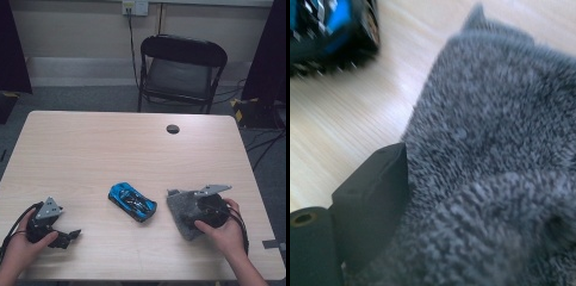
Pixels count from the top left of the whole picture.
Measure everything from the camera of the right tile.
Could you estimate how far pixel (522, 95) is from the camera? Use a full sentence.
The range from the camera to pixel (522, 95) is 10.7 centimeters.
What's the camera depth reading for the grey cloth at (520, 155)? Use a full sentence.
The depth of the grey cloth at (520, 155) is 9.9 centimeters.
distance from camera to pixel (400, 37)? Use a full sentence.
Pixel (400, 37) is at a depth of 16.4 centimeters.
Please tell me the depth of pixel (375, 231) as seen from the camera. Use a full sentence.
The camera is separated from pixel (375, 231) by 7.2 centimeters.
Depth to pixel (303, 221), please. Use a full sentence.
The z-distance from the camera to pixel (303, 221) is 6.6 centimeters.
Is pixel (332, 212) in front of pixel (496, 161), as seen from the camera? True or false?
True.
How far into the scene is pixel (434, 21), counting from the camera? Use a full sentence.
In this image, the depth of pixel (434, 21) is roughly 16.5 centimeters.
